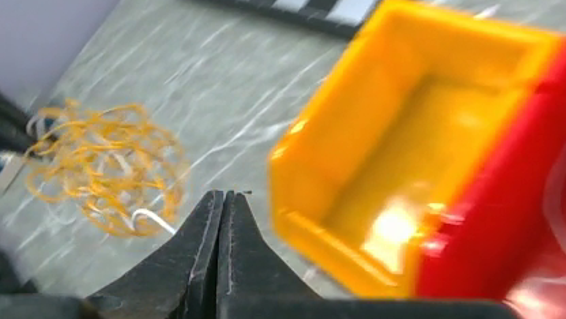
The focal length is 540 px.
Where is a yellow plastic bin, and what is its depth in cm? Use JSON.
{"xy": [399, 127], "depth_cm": 40.0}
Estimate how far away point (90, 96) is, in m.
0.677
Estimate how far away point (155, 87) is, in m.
0.605
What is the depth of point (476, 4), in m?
0.418
